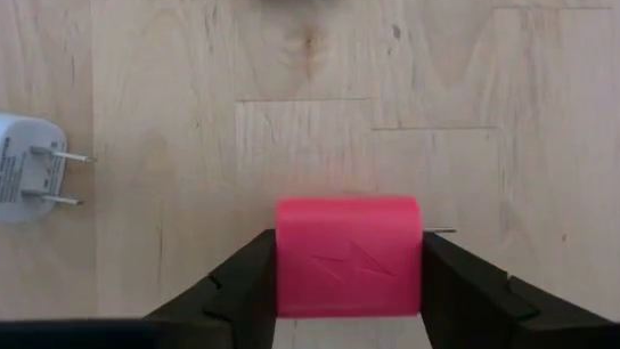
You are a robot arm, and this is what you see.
Question: how far away is point (227,103) from the camera in this shot
Answer: 5.0 inches

Question: i need the depth for point (8,128)
Answer: 3.9 inches

Question: Tell me how far into the scene point (124,259) sits, measured from the camera.
Answer: 4.9 inches

Question: is point (296,249) behind point (301,180) depth-wise
(yes/no)
Answer: no

Question: Please report the distance between the lens and point (331,9).
Answer: 5.2 inches

Question: Please verify whether the lens is less than 9.1 inches from point (37,24). (yes/no)
Answer: yes

